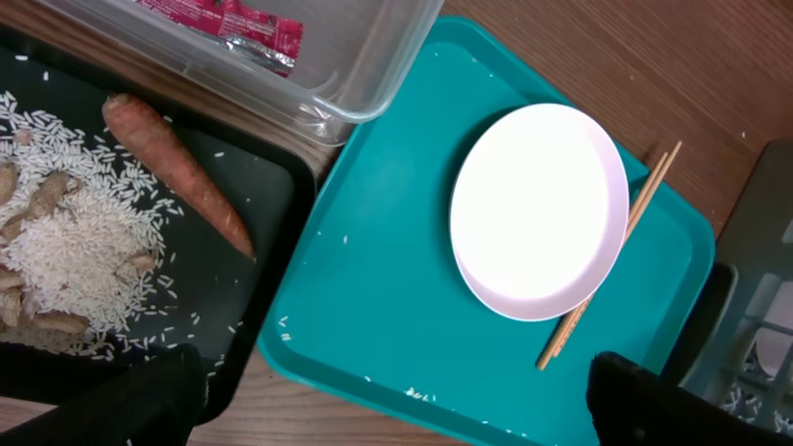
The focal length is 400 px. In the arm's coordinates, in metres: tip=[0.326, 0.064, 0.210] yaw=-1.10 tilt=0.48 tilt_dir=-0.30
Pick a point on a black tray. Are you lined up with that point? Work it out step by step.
Black tray: pixel (227, 285)
Spot straight below the gripper: (299, 238)
Error right in the image ~ -0.050 m
Error up in the image ~ -0.033 m
Image right, in the arm's axes = (cos(yaw), sin(yaw)) = (cos(-1.10), sin(-1.10)) = (0.454, -0.891)
Image up, in the arm's axes = (-sin(yaw), cos(yaw)) = (0.891, 0.454)
Move = error right * image right + error up * image up = -0.050 * (0.454, -0.891) + (-0.033) * (0.891, 0.454) = (-0.052, 0.030) m
New position = tip + move = (0.326, 0.064) + (-0.052, 0.030) = (0.274, 0.094) m
Distance to move = sqrt((-0.052)**2 + 0.030**2) = 0.060 m
Lined up (within 0.02 m)? 0.060 >= 0.02, so no
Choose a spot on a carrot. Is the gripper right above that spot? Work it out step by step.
Carrot: pixel (139, 128)
Spot straight below the gripper: (299, 238)
Error right in the image ~ -0.093 m
Error up in the image ~ 0.072 m
Image right, in the arm's axes = (cos(yaw), sin(yaw)) = (cos(-1.10), sin(-1.10)) = (0.454, -0.891)
Image up, in the arm's axes = (-sin(yaw), cos(yaw)) = (0.891, 0.454)
Move = error right * image right + error up * image up = -0.093 * (0.454, -0.891) + 0.072 * (0.891, 0.454) = (0.022, 0.116) m
New position = tip + move = (0.326, 0.064) + (0.022, 0.116) = (0.348, 0.180) m
Distance to move = sqrt(0.022**2 + 0.116**2) = 0.118 m
Lined up (within 0.02 m)? 0.118 >= 0.02, so no
